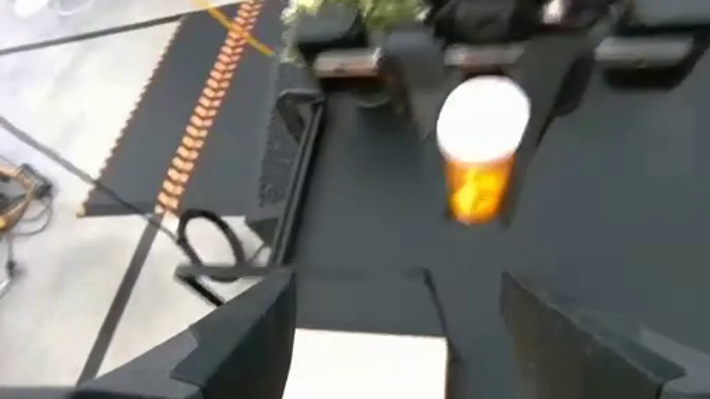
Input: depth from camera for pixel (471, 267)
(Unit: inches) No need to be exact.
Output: roughly 19 in
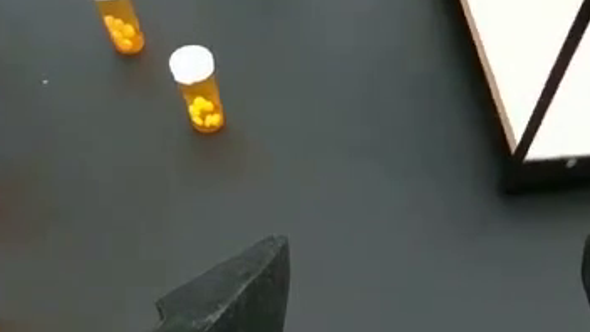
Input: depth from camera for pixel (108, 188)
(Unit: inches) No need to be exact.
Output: roughly 15 in
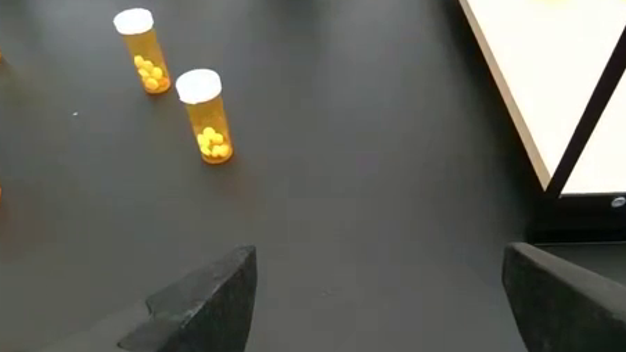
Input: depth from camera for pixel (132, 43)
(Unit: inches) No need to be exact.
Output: roughly 14 in
